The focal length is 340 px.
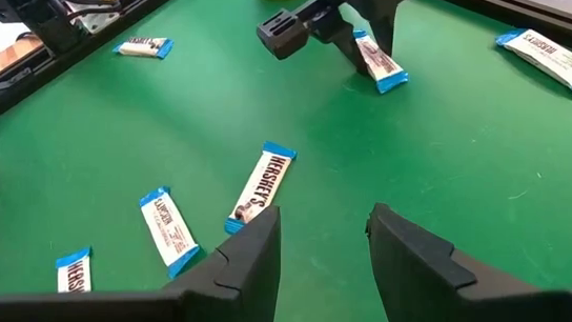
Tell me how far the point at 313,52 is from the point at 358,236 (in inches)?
8.95

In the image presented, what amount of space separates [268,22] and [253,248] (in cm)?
28.5

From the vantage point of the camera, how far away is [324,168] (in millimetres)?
311

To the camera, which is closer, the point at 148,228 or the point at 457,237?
the point at 457,237

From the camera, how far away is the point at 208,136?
36.9 centimetres

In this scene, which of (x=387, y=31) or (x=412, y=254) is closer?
(x=412, y=254)

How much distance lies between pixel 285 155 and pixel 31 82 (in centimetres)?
41.8

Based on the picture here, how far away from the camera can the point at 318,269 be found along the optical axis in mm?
265

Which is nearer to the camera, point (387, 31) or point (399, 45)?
point (387, 31)

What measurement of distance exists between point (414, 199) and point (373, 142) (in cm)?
6.6

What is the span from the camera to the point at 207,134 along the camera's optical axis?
371 mm

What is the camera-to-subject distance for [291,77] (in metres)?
0.384

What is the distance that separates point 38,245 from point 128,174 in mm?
111

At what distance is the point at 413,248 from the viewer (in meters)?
0.073

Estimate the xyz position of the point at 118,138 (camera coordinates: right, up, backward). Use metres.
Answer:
(-0.196, 0.027, -0.405)

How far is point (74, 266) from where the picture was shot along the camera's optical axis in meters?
0.321

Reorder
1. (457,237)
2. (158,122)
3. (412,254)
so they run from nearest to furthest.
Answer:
(412,254)
(457,237)
(158,122)

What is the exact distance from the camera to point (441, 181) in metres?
0.276

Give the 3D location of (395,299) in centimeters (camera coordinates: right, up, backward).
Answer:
(2.7, -3.4, -8.2)

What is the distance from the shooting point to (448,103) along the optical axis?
12.33 inches

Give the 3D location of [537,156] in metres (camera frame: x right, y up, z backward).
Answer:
(0.202, 0.004, -0.265)

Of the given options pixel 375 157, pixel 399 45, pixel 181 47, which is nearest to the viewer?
pixel 375 157

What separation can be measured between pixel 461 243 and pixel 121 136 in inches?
14.58
